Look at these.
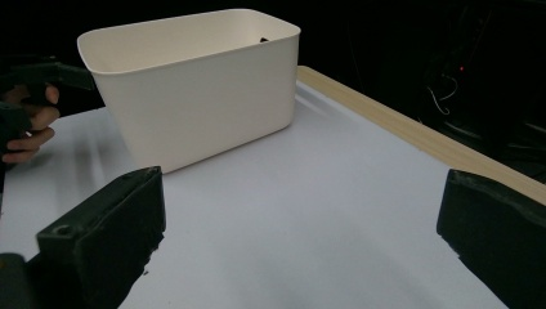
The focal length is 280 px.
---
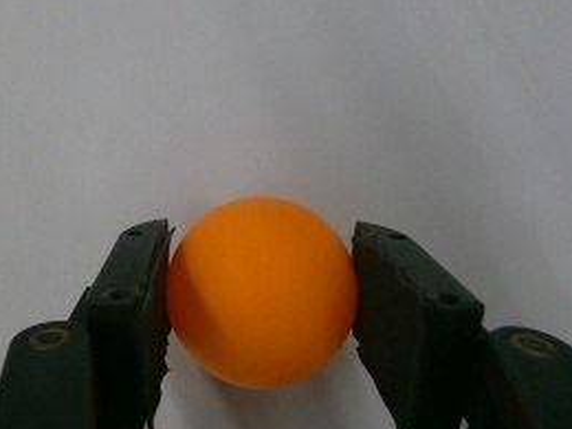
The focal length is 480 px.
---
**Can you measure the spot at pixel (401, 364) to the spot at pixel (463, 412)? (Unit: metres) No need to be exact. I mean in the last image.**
About 0.01m.

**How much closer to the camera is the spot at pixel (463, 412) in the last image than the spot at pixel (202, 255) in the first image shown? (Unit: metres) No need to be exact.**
0.21m.

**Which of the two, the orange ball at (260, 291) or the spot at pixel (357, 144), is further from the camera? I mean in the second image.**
The spot at pixel (357, 144).

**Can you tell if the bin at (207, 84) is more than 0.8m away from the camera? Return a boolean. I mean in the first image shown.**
False

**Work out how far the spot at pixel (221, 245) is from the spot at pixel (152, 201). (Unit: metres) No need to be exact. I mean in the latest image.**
About 0.05m.

